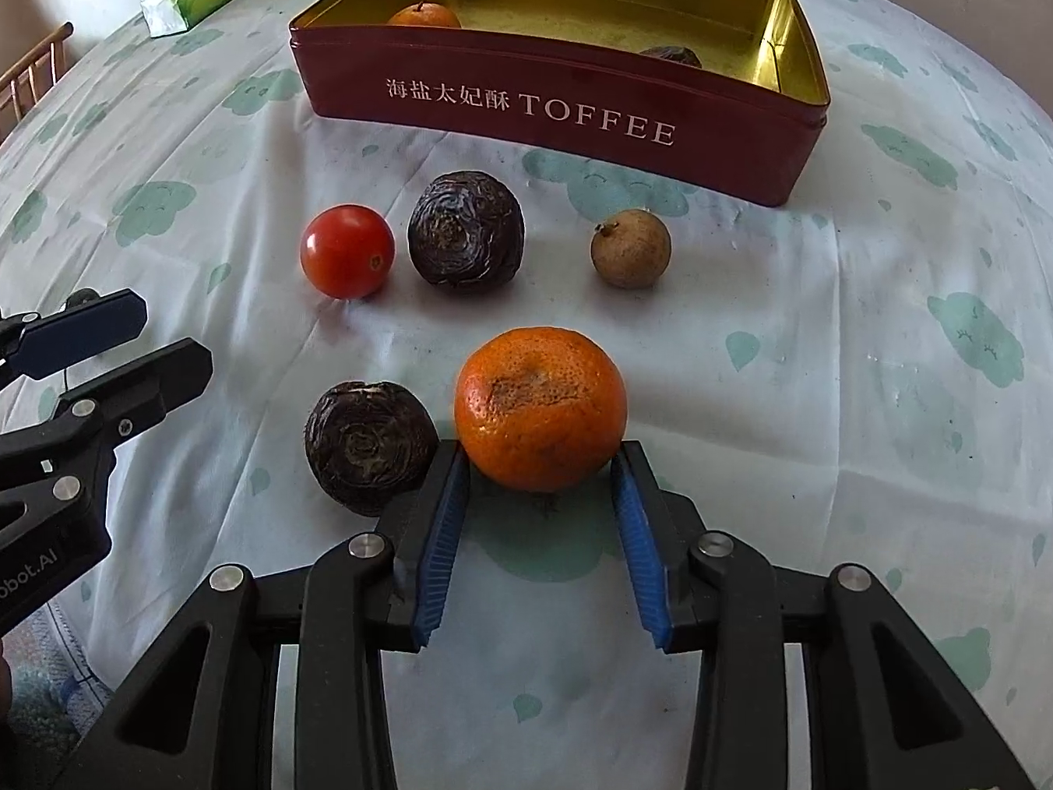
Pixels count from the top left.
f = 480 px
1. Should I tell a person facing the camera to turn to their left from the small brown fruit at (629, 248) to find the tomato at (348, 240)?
no
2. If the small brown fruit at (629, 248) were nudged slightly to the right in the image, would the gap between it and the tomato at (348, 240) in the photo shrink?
no
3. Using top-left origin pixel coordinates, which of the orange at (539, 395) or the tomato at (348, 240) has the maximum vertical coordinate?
the orange
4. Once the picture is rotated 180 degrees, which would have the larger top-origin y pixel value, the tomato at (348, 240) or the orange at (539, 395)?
the tomato
